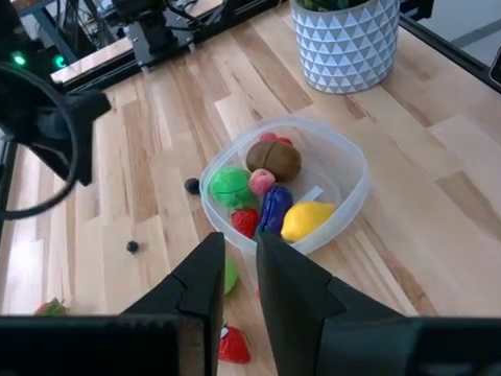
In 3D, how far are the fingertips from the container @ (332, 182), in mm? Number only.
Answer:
324
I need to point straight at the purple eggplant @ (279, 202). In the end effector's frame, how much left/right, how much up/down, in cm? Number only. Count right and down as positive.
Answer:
5.8, 8.0
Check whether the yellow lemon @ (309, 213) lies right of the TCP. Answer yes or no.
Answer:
Yes.
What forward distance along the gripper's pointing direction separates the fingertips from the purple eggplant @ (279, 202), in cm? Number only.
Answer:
24.4
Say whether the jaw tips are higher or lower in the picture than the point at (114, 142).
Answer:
Lower.
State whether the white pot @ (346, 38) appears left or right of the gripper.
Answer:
right
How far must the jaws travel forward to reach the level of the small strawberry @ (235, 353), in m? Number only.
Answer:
0.147
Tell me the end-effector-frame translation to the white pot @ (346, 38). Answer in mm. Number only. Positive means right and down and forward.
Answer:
147, -91, 350
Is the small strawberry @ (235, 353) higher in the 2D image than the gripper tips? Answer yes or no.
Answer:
No.
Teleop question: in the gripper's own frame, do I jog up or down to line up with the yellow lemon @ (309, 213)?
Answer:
down
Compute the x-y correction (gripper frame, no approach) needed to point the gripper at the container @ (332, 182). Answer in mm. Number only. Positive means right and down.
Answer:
129, 72
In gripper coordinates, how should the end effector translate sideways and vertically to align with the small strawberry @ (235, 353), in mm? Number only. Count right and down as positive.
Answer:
8, 194
